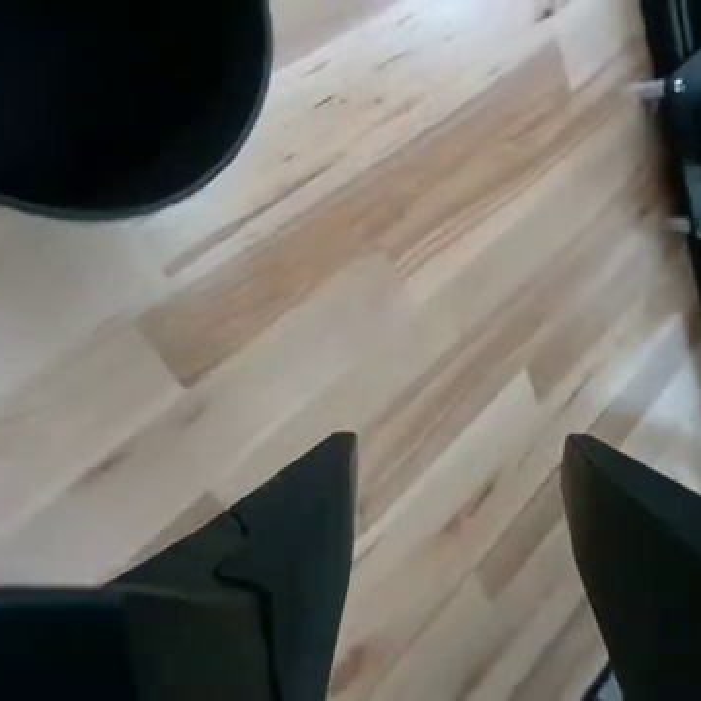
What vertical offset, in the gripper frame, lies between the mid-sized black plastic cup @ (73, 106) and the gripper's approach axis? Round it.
0.06 metres up
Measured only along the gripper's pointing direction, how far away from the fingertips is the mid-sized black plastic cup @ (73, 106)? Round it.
approximately 0.14 metres
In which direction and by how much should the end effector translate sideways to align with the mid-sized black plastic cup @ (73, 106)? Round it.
0.13 metres left
